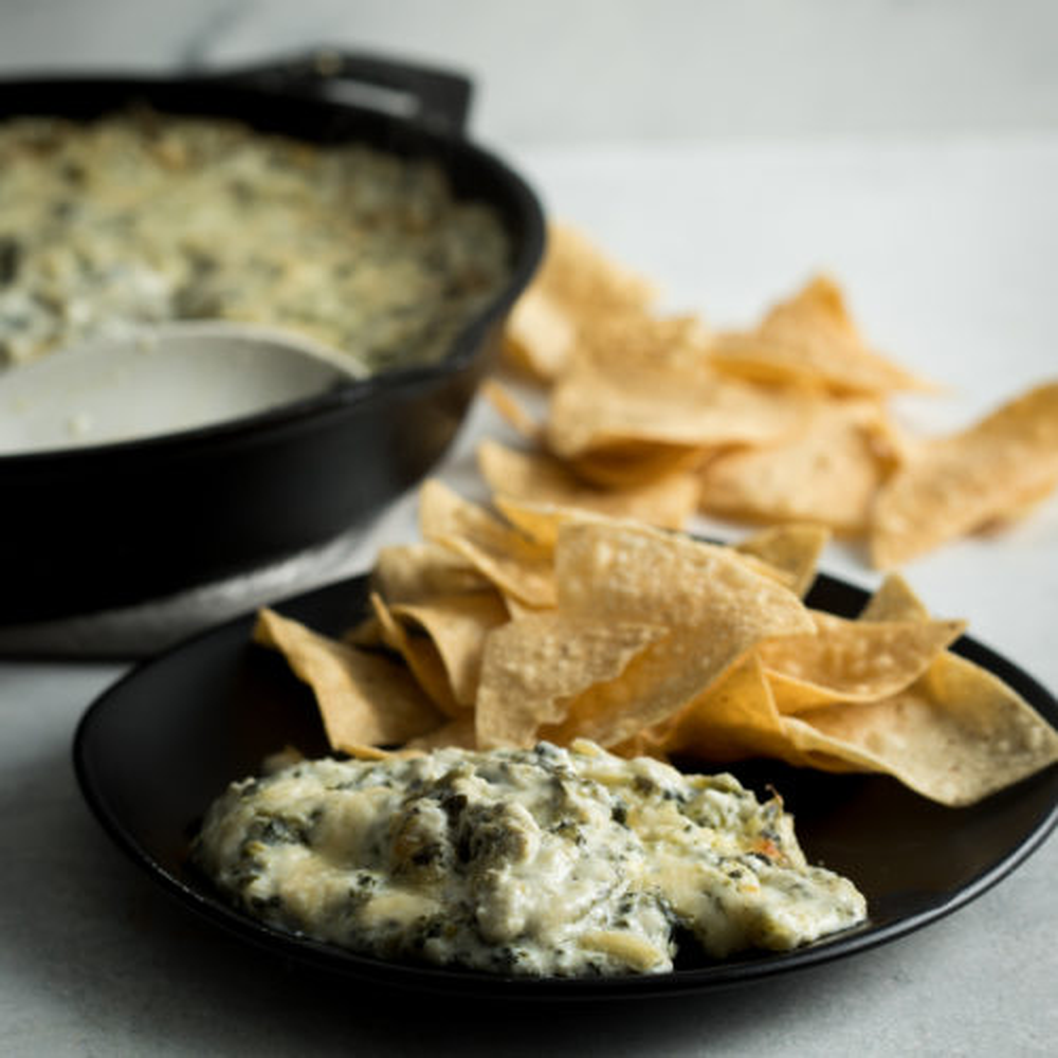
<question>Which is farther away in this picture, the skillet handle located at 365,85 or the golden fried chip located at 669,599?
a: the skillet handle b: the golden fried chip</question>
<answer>a: the skillet handle</answer>
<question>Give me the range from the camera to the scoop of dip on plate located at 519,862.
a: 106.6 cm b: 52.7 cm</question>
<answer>b: 52.7 cm</answer>
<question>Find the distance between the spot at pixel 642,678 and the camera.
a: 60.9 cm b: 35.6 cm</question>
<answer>a: 60.9 cm</answer>
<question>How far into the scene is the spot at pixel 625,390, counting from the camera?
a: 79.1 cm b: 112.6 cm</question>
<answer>a: 79.1 cm</answer>
